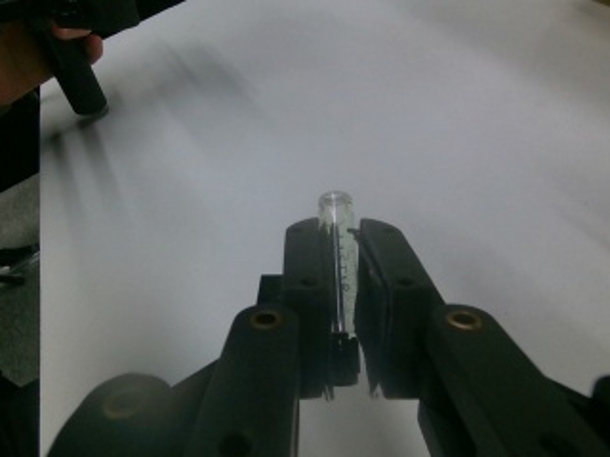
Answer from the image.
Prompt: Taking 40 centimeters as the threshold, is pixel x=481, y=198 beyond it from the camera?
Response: No

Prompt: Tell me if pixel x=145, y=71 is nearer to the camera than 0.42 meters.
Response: Yes

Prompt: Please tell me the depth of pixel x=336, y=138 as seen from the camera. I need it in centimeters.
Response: 22.4 centimeters

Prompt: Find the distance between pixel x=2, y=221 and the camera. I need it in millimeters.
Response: 1389 millimeters

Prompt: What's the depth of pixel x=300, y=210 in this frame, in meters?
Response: 0.201 meters

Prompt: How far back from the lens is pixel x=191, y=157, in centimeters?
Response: 24.7 centimeters

